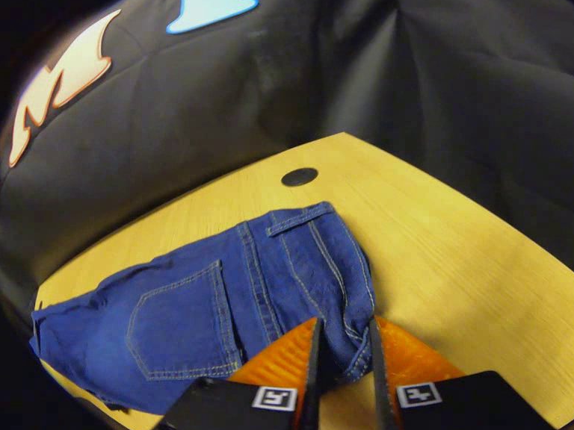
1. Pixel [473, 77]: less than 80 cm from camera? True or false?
true
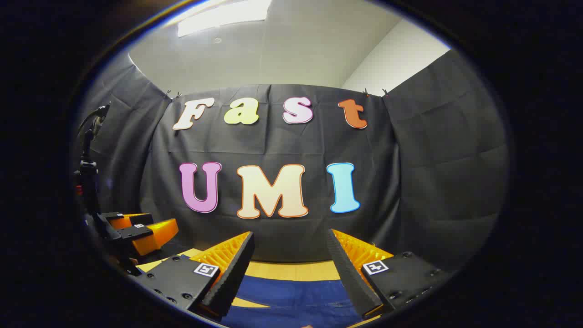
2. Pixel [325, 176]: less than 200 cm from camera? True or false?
true
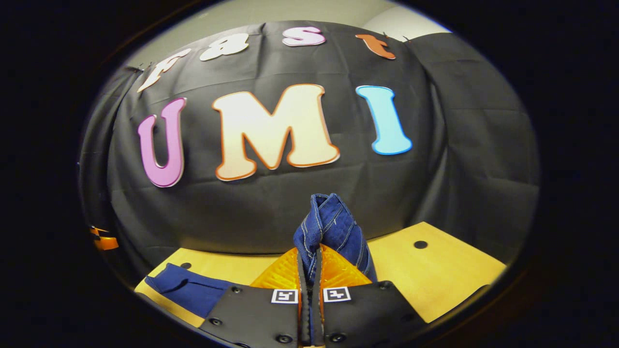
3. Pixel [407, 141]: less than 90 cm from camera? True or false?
true
